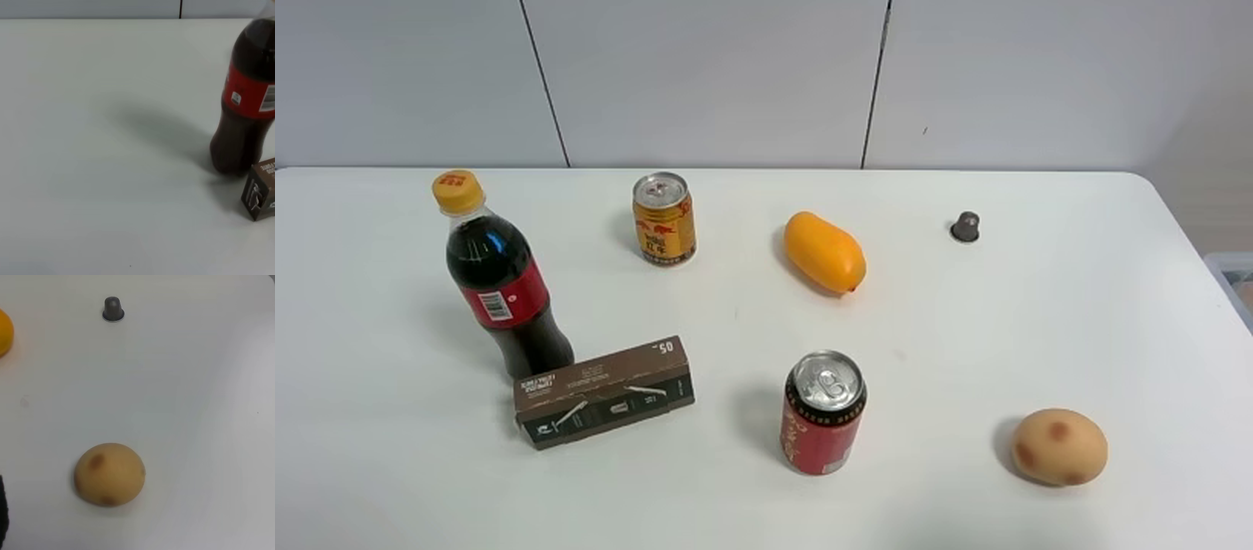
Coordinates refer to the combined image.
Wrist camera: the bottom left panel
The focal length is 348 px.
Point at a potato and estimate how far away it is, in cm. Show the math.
Location: (110, 473)
Edge pixels: (74, 474), (145, 474)
Size in pixels = 145 - 74 = 71 px
Physical size ≈ 7.5 cm
Distance = focal length · physical size / size in pixels = 348 · 7.5 / 71 = 36.8 cm
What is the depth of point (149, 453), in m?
0.416
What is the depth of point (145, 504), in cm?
38.0
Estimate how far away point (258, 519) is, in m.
0.374
